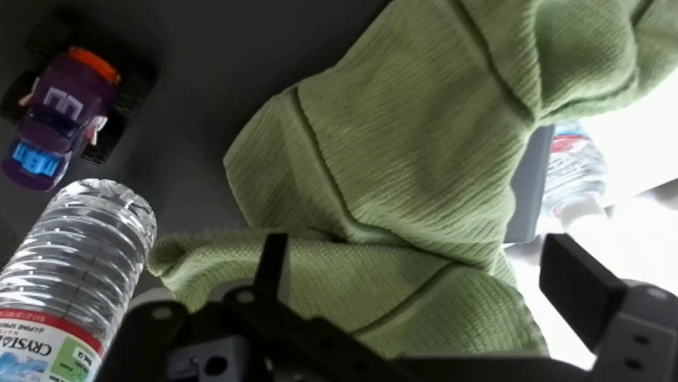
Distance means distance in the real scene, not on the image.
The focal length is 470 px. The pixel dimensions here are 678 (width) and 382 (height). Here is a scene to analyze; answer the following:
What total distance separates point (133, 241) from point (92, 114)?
87mm

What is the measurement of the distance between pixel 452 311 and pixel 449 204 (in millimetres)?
49

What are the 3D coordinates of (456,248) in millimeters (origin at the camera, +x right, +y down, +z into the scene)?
(55, 27, 221)

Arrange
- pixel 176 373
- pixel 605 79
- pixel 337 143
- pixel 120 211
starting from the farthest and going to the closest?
pixel 120 211
pixel 337 143
pixel 605 79
pixel 176 373

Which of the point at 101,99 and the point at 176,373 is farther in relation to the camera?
the point at 101,99

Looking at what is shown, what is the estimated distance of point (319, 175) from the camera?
0.749ft

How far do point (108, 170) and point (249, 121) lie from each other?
0.097 metres

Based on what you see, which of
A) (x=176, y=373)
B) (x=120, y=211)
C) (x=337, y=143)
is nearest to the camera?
(x=176, y=373)

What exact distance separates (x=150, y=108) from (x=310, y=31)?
10.1cm

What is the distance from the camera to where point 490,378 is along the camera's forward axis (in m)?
0.090

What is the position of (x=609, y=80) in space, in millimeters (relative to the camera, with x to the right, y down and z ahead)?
(110, -45, 193)

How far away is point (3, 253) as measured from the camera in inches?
34.30

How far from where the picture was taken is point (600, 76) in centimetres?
19.1

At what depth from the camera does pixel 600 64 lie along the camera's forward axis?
0.190m

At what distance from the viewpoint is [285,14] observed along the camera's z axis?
222 millimetres

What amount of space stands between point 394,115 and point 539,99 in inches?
2.44

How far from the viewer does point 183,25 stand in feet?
0.740

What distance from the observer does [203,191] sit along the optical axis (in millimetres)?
304

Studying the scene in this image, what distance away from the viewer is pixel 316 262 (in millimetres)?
225

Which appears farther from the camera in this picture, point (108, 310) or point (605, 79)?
point (108, 310)

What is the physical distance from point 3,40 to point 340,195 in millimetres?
184

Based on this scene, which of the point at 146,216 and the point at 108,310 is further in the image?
the point at 146,216

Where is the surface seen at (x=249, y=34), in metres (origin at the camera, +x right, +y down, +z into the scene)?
(-0.044, -0.076, 0.229)
